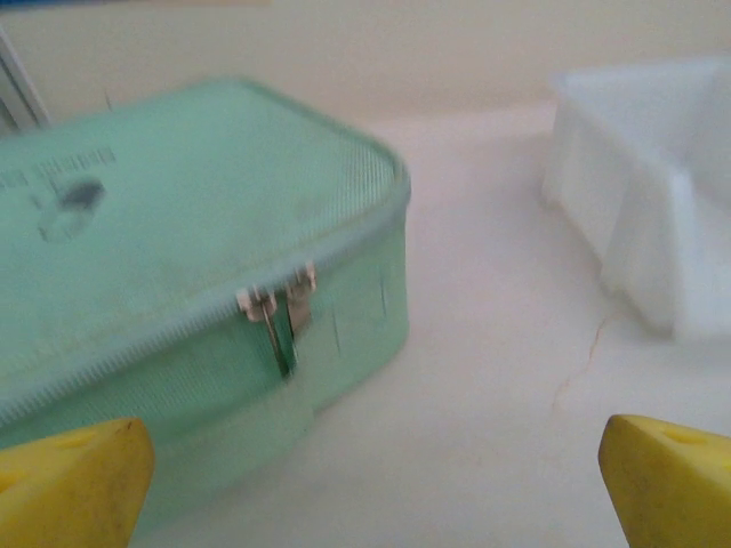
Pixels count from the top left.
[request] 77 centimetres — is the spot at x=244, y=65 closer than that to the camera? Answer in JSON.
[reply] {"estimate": true}
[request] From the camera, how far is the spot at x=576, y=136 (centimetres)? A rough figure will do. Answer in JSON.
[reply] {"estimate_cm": 26}
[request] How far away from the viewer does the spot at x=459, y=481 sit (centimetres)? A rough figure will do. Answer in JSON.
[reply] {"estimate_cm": 17}
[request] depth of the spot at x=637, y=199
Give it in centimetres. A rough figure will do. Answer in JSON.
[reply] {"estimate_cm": 20}
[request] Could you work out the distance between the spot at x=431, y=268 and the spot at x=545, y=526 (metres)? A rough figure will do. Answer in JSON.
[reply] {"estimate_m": 0.15}
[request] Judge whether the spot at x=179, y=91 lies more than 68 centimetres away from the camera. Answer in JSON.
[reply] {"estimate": false}
